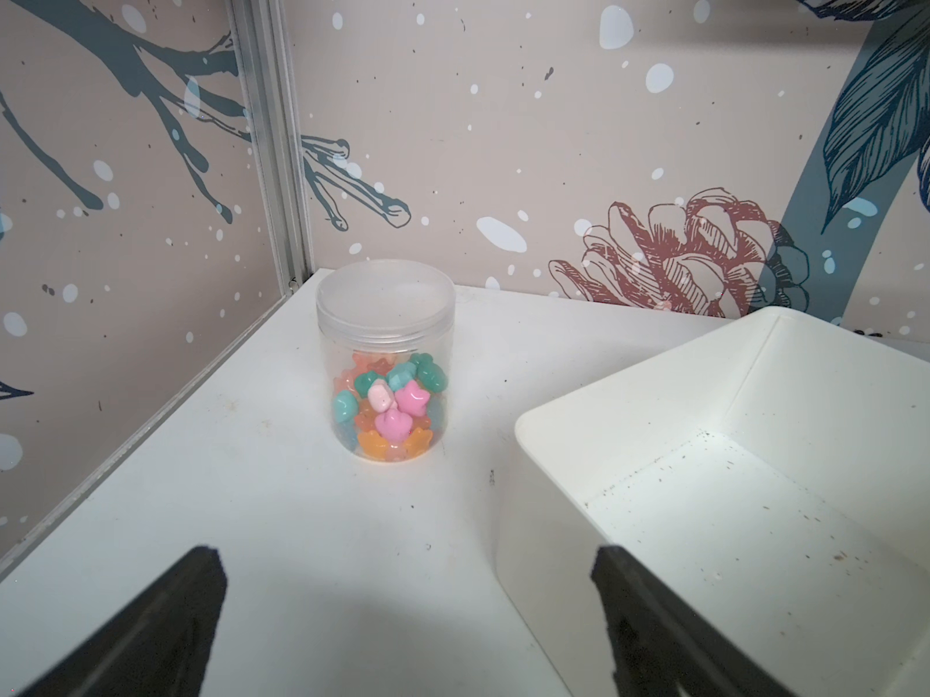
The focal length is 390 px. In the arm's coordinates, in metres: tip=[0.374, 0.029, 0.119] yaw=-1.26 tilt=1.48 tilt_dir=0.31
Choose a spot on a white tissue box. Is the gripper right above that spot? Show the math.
White tissue box: pixel (540, 512)
Going straight down, the gripper lands: below the image
Error right in the image ≈ 0.051 m
Error up in the image ≈ 0.040 m
Image right, in the arm's axes = (cos(yaw), sin(yaw)) = (cos(-1.26), sin(-1.26)) = (0.306, -0.952)
Image up, in the arm's axes = (-sin(yaw), cos(yaw)) = (0.952, 0.306)
Move = error right × image right + error up × image up = 0.051 × (0.306, -0.952) + 0.040 × (0.952, 0.306) = (0.054, -0.036) m
Goal = tip + move = (0.374, 0.029) + (0.054, -0.036) = (0.428, -0.007) m
Distance to move = √(0.054² + (-0.036)²) = 0.065 m
Lined up (within 0.02 m)? 0.065 ≥ 0.02, so no
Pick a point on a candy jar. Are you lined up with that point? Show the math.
Candy jar: pixel (387, 361)
Going straight down, the gripper lands: below the image
Error right in the image ≈ -0.012 m
Error up in the image ≈ 0.125 m
Image right, in the arm's axes = (cos(yaw), sin(yaw)) = (cos(-1.26), sin(-1.26)) = (0.306, -0.952)
Image up, in the arm's axes = (-sin(yaw), cos(yaw)) = (0.952, 0.306)
Move = error right × image right + error up × image up = -0.012 × (0.306, -0.952) + 0.125 × (0.952, 0.306) = (0.115, 0.050) m
Goal = tip + move = (0.374, 0.029) + (0.115, 0.050) = (0.489, 0.079) m
Distance to move = √(0.115² + 0.050²) = 0.125 m
Lined up (within 0.02 m)? 0.125 ≥ 0.02, so no
